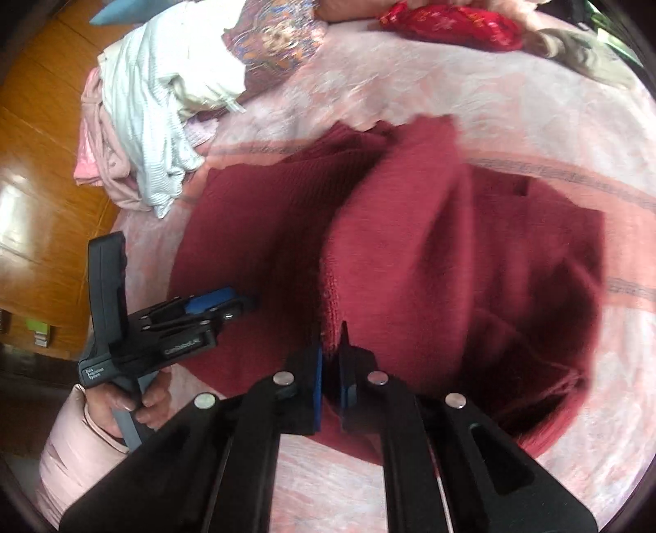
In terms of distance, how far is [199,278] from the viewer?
0.887ft

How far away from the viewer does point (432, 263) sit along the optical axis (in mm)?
157

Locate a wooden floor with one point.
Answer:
(37, 171)

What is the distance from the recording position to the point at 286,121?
0.339 m

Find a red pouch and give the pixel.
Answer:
[451,20]

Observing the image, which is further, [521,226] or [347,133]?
[347,133]

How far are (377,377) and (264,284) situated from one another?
0.589 feet

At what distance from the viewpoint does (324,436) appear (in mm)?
152

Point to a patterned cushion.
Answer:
(274,37)

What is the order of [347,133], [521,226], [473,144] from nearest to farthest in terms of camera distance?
1. [521,226]
2. [473,144]
3. [347,133]

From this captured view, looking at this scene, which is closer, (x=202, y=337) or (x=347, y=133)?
(x=202, y=337)

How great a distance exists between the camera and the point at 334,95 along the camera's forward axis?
1.049 feet

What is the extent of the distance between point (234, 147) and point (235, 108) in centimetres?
7.3

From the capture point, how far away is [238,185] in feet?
0.953

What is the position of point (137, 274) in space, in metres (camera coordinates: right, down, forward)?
(-0.409, 0.011, 0.422)

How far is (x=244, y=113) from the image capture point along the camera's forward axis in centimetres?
40.7

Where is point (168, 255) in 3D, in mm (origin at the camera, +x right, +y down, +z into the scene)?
(-283, -24, 379)

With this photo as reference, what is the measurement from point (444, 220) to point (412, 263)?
1.62 inches

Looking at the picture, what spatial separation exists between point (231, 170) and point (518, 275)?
1.121 ft

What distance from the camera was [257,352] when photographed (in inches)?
8.27
